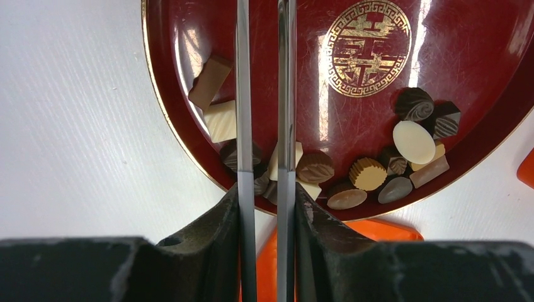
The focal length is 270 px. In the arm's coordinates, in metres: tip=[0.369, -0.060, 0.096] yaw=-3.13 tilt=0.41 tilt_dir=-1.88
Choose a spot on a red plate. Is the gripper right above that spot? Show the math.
Red plate: pixel (446, 46)
Where the gripper would land: (254, 127)
Gap right in the image ≈ 0.151 m
Gap up in the image ≈ 0.058 m
Image right, in the arm's axes = (cos(yaw), sin(yaw)) = (cos(-3.13), sin(-3.13)) = (-1.000, -0.012)
Image up, in the arm's axes = (-sin(yaw), cos(yaw)) = (0.012, -1.000)
Move = gap right × image right + gap up × image up = 0.151 × (-1.000, -0.012) + 0.058 × (0.012, -1.000) = (-0.150, -0.060) m
Goal = tip + move = (0.369, -0.060) + (-0.150, -0.060) = (0.219, -0.120) m
Length of the move = √((-0.150)² + (-0.060)²) = 0.162 m
Lined up (within 0.02 m)? 0.162 ≥ 0.02, so no
